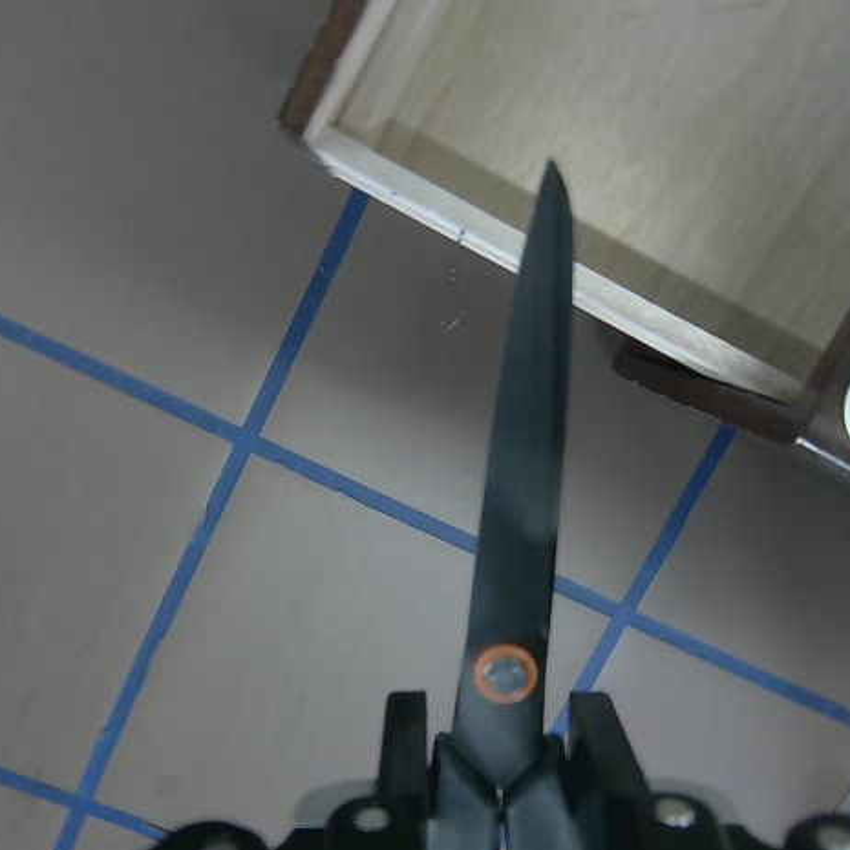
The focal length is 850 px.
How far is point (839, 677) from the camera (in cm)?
51.7
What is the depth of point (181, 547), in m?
0.470
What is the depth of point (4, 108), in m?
0.416
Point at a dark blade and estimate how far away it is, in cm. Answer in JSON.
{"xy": [496, 735], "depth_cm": 14.9}
